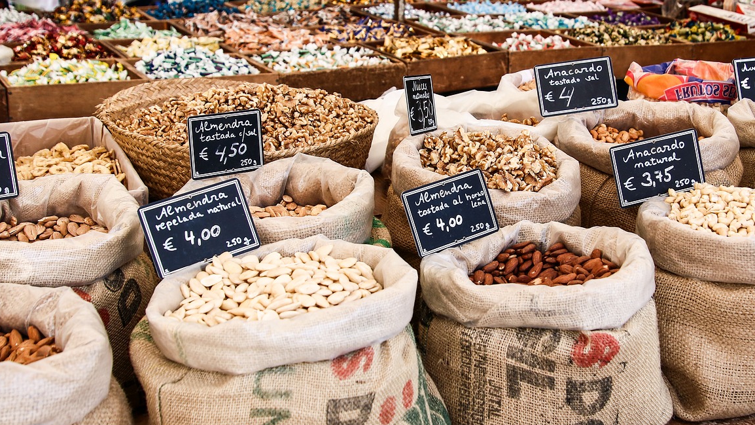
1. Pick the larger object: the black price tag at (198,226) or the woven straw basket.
The woven straw basket
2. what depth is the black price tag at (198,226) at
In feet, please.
About 5 feet
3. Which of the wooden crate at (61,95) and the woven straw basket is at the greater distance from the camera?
The wooden crate
